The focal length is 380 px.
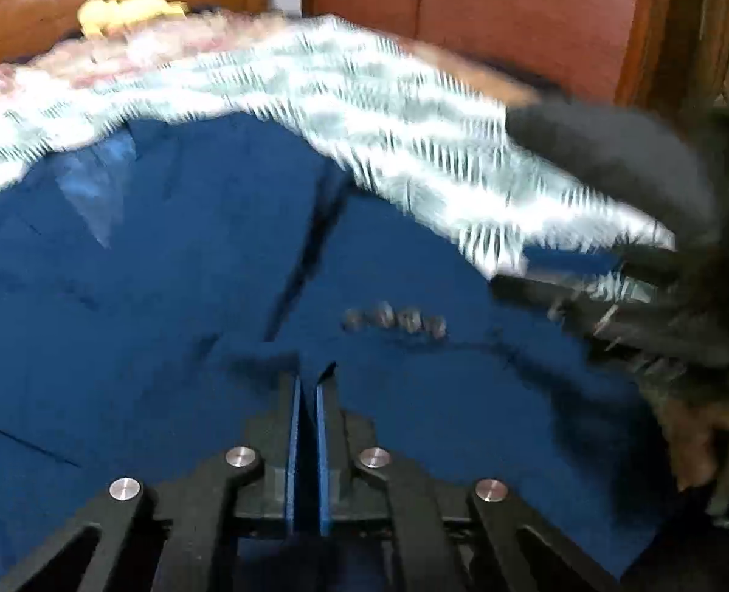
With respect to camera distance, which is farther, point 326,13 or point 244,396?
point 326,13

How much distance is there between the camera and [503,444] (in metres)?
0.16

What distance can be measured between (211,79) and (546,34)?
2.382 feet

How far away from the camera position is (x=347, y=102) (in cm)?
49.9

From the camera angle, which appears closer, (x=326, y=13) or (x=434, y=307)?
(x=434, y=307)

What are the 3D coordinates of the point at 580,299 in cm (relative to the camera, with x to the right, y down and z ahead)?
(10.5, 0.2, 16.0)

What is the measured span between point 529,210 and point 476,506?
339mm

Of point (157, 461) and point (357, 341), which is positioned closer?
point (157, 461)

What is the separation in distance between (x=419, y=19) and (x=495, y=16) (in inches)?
10.98

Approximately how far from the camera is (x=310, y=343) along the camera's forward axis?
0.19 m

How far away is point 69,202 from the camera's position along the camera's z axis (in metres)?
0.28

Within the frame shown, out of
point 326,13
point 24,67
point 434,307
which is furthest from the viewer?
point 326,13

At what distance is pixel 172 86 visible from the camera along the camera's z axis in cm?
54.8

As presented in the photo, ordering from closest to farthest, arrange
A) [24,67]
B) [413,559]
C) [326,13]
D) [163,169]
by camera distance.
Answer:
[413,559]
[163,169]
[24,67]
[326,13]

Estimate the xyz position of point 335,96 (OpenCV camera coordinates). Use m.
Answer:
(-0.035, -0.301, 0.511)

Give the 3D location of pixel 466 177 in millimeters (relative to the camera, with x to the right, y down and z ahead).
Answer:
(113, -127, 383)

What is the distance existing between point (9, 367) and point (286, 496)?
204 millimetres

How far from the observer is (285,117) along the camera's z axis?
44.8 centimetres

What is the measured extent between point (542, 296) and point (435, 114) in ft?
1.36

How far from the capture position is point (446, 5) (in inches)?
30.86

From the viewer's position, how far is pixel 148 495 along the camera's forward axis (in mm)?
65

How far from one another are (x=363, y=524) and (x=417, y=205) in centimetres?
29.7

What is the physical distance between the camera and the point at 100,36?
2.947 feet
